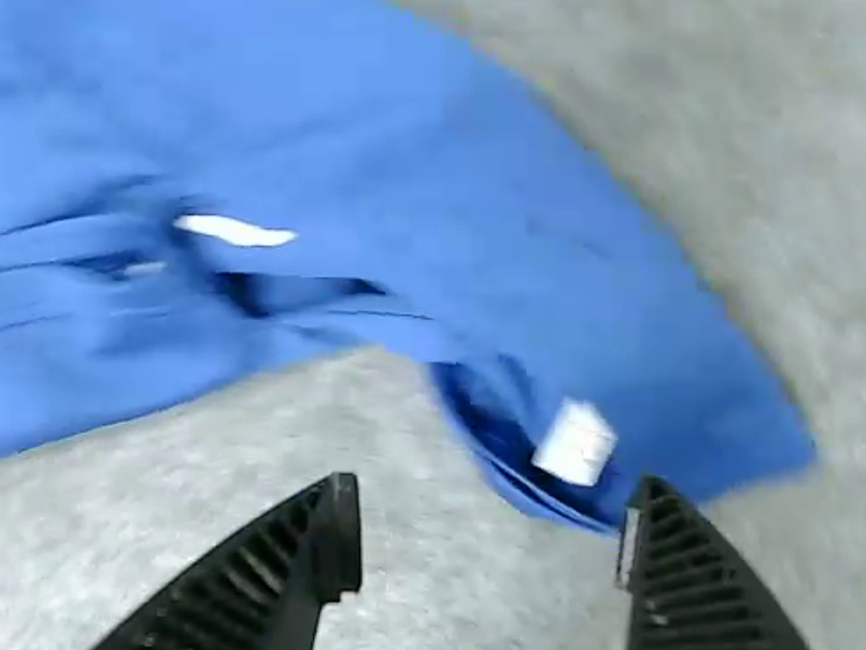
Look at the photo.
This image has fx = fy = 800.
Kindly provide the distance between the blue shirt at pixel (380, 184) and the white tag at pixel (573, 438). Report lengths in m.

0.105 meters.

Determine the physical width of the white tag. Report lengths in m.

0.021 meters.

